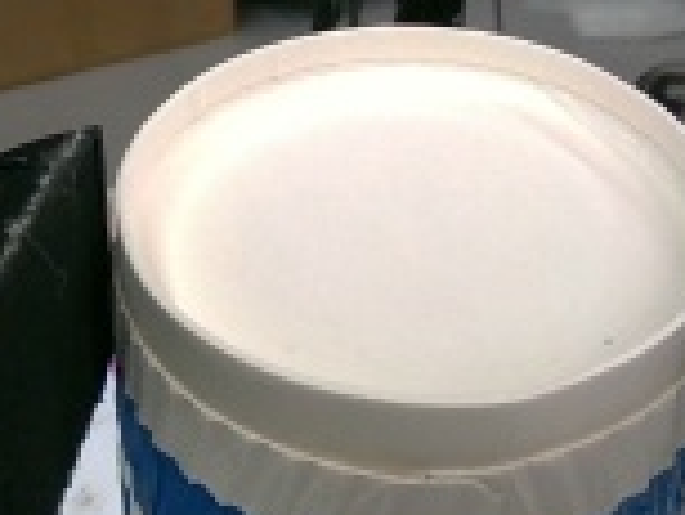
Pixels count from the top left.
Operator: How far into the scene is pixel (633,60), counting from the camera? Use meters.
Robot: Close to 2.166 m.
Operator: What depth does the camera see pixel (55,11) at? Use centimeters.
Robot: The camera is 203.1 cm from pixel (55,11).
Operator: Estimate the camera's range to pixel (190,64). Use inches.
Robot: The camera is 84.2 in from pixel (190,64).
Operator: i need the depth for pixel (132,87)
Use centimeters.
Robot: Depth: 207.7 cm.
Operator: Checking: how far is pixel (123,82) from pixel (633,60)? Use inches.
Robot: approx 44.2 in
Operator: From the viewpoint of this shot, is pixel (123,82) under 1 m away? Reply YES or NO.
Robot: NO.
